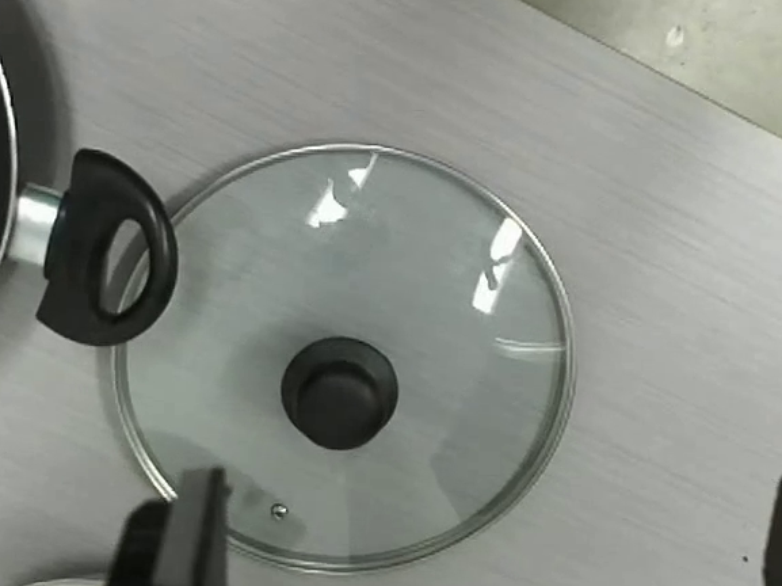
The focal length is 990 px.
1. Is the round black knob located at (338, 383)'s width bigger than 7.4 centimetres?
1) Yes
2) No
2
